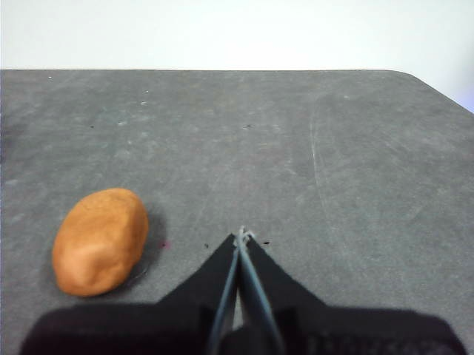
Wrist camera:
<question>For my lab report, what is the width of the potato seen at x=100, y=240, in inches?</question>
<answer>About 2.4 in.</answer>
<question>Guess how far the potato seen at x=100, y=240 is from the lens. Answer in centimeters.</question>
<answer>About 22.7 cm.</answer>
